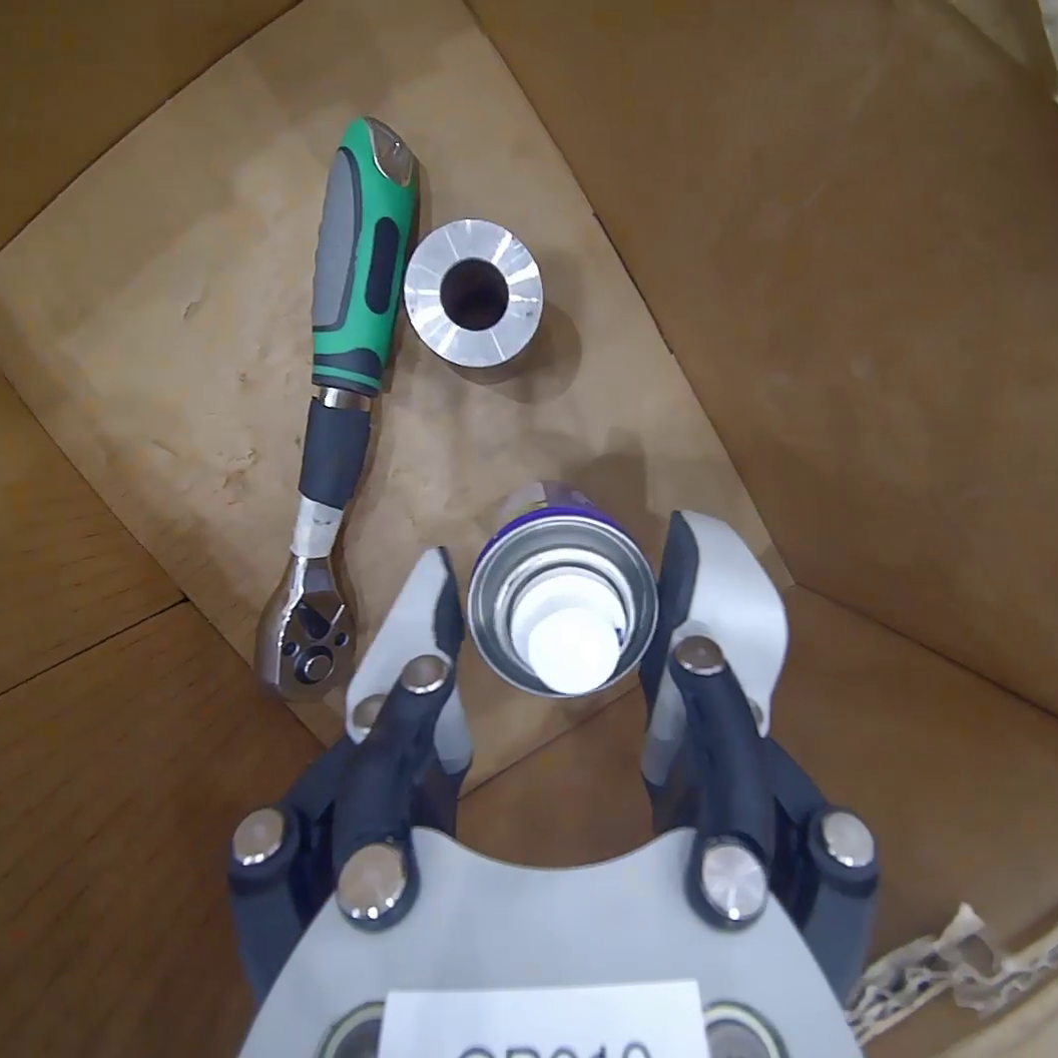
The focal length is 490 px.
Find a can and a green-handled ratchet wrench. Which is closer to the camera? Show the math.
Can: at (561, 600), depth: about 9.5 cm
Green-handled ratchet wrench: at (370, 203), depth: about 14.4 cm
Compare the depths: 9.5 < 14.4
Closer to the camera: can
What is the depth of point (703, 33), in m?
0.081
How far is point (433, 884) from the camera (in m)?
0.063
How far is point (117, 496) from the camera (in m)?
0.184
